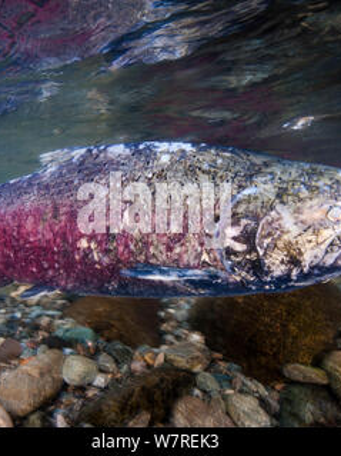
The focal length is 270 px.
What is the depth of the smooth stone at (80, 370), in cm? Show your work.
Edges: (61, 370), (98, 370)
True size ≈ 32.5 cm
Apparent size = 98 - 61 = 37 px
Distance from the camera = focal length × true size / apparent size = 270 × 32.5 / 37 = 237.2 cm
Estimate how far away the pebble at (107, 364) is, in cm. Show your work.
Edges: (97, 362), (116, 362)
True size ≈ 18.1 cm
Apparent size = 116 - 97 = 19 px
Distance from the camera = focal length × true size / apparent size = 270 × 18.1 / 19 = 257.2 cm
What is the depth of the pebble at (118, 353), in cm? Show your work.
Edges: (104, 346), (132, 360)
True size ≈ 31.3 cm
Apparent size = √((132 - 104)² + (360 - 346)²) = 31 px
Distance from the camera = focal length × true size / apparent size = 270 × 31.3 / 31 = 272.6 cm
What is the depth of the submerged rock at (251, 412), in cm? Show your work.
Edges: (225, 394), (272, 426)
True size ≈ 46.1 cm
Apparent size = √((272 - 225)² + (426 - 394)²) = 57 px
Distance from the camera = focal length × true size / apparent size = 270 × 46.1 / 57 = 218.4 cm
